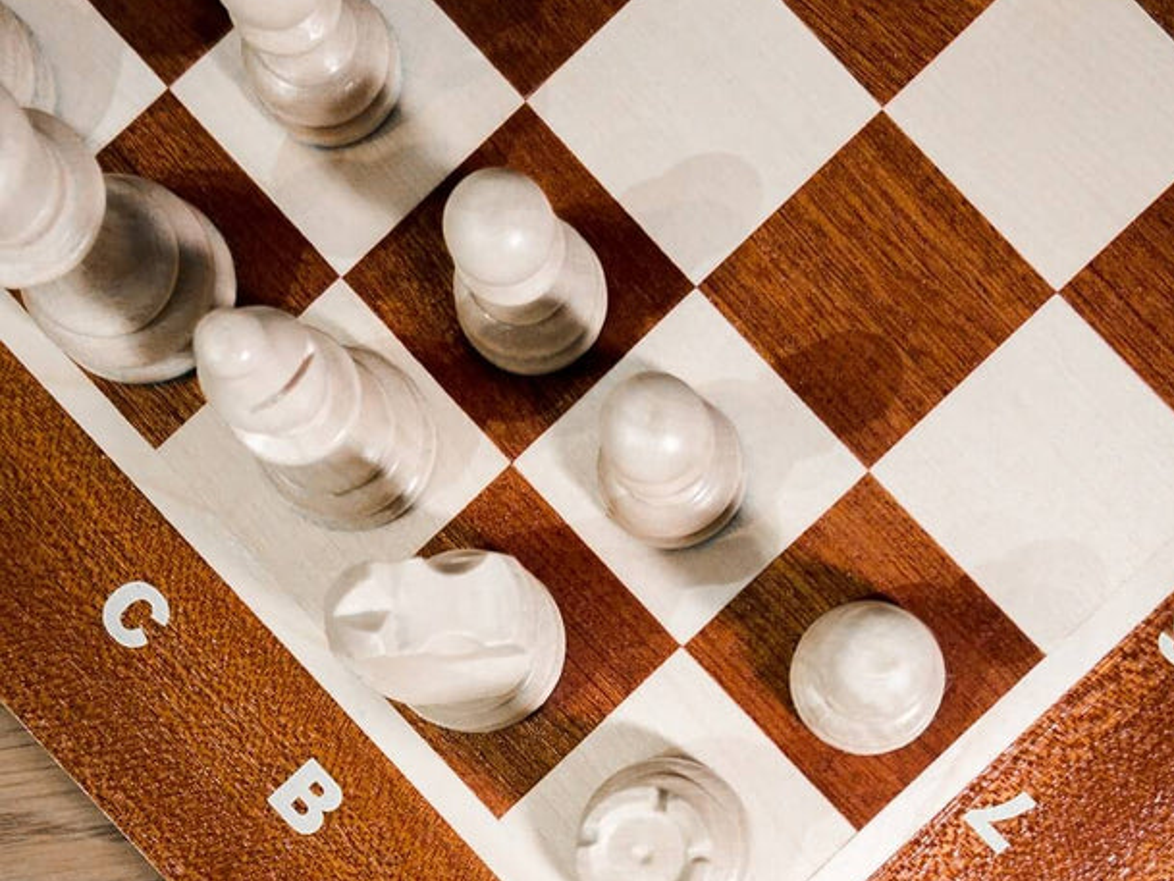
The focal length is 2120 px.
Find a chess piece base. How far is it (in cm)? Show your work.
Location: (168, 319)
Opposite edges: (80, 365), (211, 222)
Size in the image = √((211 − 80)² + (365 − 222)²) = 194 px
Actual size ≈ 3.6 cm
Distance = focal length × actual size / size in the image = 2120 × 3.6 / 194 = 39.3 cm
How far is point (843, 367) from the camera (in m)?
0.403
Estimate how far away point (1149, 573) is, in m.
0.400
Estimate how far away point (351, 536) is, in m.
0.407
